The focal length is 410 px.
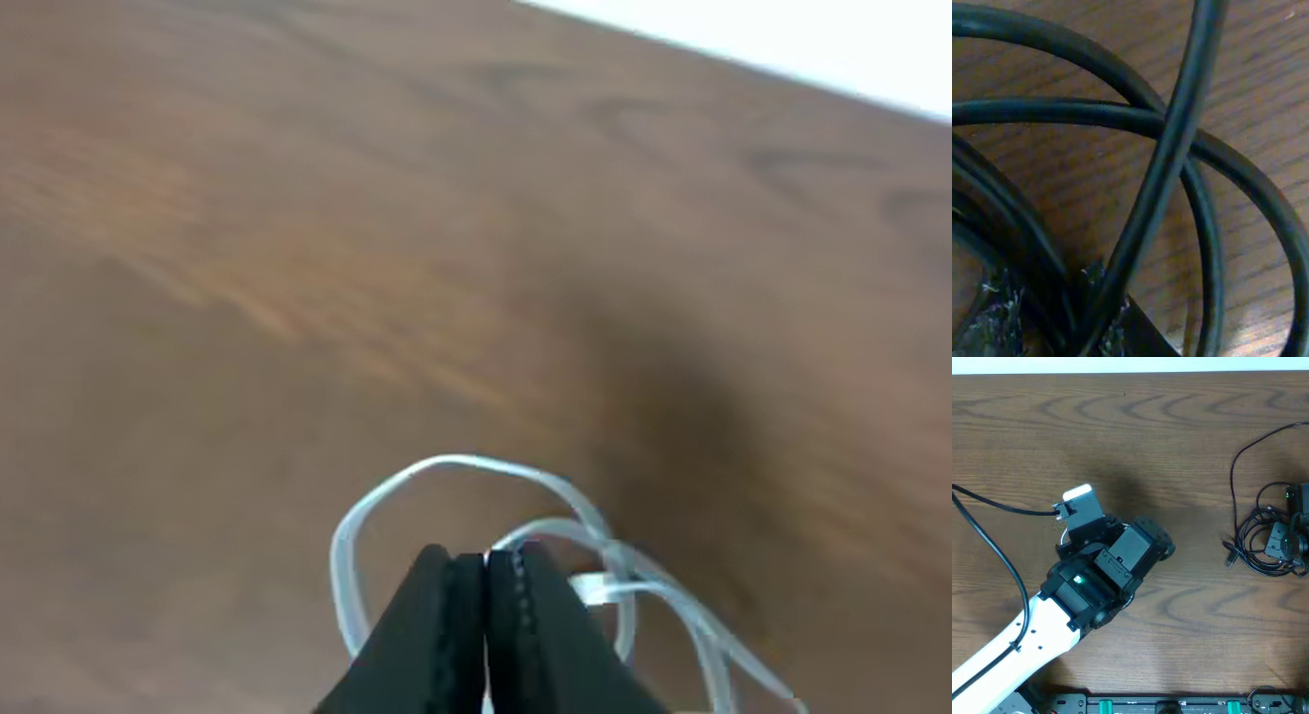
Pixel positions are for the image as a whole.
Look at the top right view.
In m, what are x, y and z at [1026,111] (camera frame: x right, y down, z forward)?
(-0.020, -0.013, 0.077)

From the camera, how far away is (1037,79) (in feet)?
0.283

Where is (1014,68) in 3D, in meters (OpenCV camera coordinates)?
(-0.024, -0.024, 0.085)

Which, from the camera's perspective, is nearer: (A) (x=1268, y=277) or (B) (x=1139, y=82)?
(B) (x=1139, y=82)

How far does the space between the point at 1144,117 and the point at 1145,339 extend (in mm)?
39

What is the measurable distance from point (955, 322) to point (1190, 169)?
0.065 m

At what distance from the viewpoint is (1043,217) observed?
92mm

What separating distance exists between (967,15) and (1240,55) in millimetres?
57

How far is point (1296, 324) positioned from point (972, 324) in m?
0.072

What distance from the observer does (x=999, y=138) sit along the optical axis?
87 mm

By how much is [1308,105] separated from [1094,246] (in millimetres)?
55

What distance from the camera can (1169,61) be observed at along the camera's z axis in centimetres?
9.1

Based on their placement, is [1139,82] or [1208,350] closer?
[1139,82]

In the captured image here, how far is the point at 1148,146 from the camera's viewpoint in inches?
3.68

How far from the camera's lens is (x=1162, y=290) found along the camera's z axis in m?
0.101

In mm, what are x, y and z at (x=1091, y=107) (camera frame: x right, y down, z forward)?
(-8, -14, 79)

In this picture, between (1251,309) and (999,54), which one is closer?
(999,54)

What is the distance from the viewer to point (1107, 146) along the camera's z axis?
0.301 feet

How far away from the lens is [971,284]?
92 mm

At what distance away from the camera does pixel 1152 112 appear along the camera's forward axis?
0.266ft
